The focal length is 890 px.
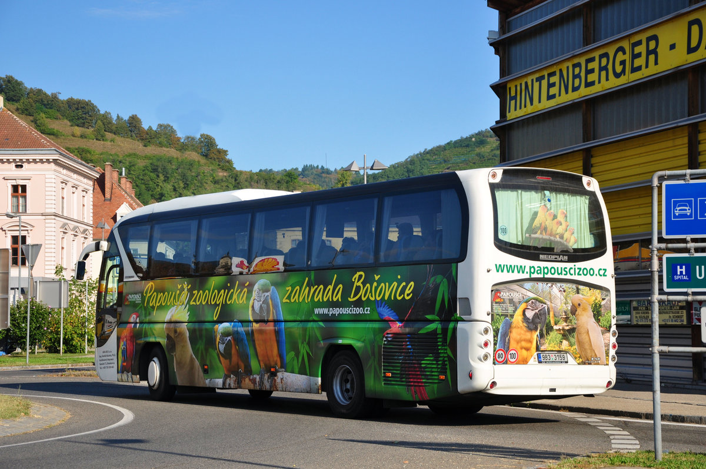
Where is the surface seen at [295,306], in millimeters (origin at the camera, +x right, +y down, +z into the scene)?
(-1003, 1242, 15430)

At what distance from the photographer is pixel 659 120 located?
1962 cm

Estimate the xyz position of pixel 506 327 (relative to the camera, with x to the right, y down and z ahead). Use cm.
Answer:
(213, 129, 1241)

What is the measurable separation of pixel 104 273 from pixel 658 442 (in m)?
14.8

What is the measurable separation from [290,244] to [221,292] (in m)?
2.17

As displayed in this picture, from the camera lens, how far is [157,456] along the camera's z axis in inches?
390

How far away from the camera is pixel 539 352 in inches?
497

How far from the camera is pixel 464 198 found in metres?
12.7

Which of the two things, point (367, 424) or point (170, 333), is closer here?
point (367, 424)

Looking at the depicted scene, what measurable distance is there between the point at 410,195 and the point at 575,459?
5545 mm

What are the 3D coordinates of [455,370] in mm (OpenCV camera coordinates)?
(1427, 1889, 12391)

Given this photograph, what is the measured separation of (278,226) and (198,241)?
8.09 feet

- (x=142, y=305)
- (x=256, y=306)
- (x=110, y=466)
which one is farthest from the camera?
(x=142, y=305)

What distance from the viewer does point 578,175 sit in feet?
43.7

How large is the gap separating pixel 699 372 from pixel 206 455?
1258 centimetres

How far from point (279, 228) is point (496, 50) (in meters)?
11.8

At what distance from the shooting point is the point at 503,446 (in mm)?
10453

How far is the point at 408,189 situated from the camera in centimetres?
1367

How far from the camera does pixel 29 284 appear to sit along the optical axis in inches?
1267

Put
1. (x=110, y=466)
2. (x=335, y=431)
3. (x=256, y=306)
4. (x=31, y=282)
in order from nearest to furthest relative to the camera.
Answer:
1. (x=110, y=466)
2. (x=335, y=431)
3. (x=256, y=306)
4. (x=31, y=282)

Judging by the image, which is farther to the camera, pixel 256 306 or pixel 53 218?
pixel 53 218

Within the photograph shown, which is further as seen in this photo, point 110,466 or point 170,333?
point 170,333

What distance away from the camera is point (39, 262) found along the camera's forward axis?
67375mm
